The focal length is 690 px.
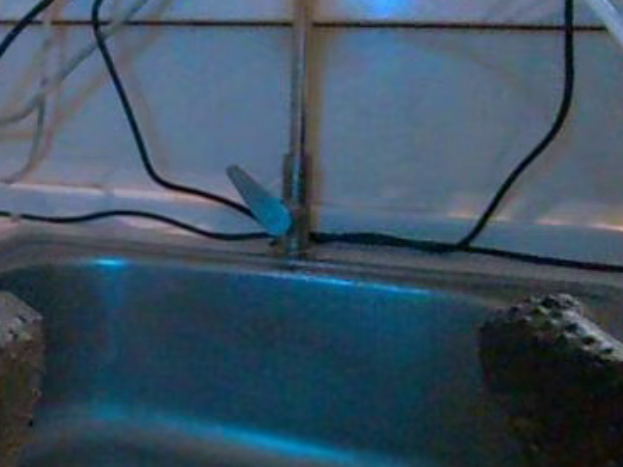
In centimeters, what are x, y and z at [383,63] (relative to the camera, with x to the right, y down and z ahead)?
(5.9, -14.5, 60.9)

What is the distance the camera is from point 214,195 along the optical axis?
634 millimetres

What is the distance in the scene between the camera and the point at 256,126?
0.630 metres

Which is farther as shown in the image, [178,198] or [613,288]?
[178,198]

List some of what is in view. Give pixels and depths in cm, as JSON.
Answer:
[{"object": "tap", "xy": [296, 60], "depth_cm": 57.6}]

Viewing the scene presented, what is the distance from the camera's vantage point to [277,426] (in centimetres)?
58.8

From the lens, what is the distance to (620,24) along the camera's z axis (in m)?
0.335

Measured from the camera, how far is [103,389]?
597mm

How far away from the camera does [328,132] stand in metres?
0.631

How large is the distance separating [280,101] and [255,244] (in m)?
0.132

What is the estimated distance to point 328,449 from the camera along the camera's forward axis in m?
0.579

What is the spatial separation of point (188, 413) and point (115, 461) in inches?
3.00

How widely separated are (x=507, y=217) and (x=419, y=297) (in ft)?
0.447

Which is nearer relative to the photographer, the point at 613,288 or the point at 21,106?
the point at 613,288

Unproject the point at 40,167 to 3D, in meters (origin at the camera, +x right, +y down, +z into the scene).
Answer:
(-0.284, -0.069, 0.691)

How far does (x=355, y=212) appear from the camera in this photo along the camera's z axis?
651mm
